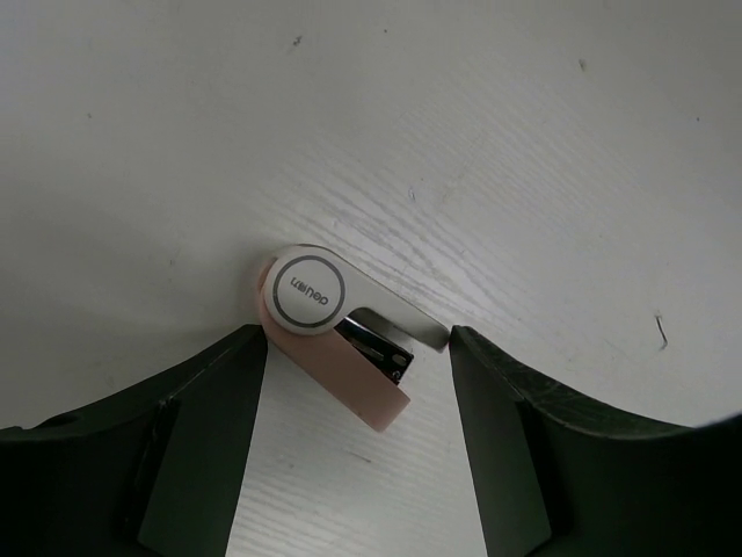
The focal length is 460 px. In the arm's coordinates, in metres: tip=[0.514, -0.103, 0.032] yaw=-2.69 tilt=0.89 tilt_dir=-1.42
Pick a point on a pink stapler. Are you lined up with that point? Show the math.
Pink stapler: pixel (310, 289)
Going straight down, the gripper lands at: (355, 333)
Error right in the image: about -0.016 m
Error up in the image: about 0.015 m
Image right, in the arm's axes = (cos(yaw), sin(yaw)) = (cos(-2.69), sin(-2.69)) = (-0.900, -0.436)
Image up, in the arm's axes = (-sin(yaw), cos(yaw)) = (0.436, -0.900)
Move = error right * image right + error up * image up = -0.016 * (-0.900, -0.436) + 0.015 * (0.436, -0.900) = (0.021, -0.007) m
Goal = tip + move = (0.514, -0.103) + (0.021, -0.007) = (0.535, -0.110) m
Distance to move = sqrt(0.021^2 + (-0.007)^2) = 0.022 m
Lined up (within 0.02 m)? 0.022 >= 0.02, so no
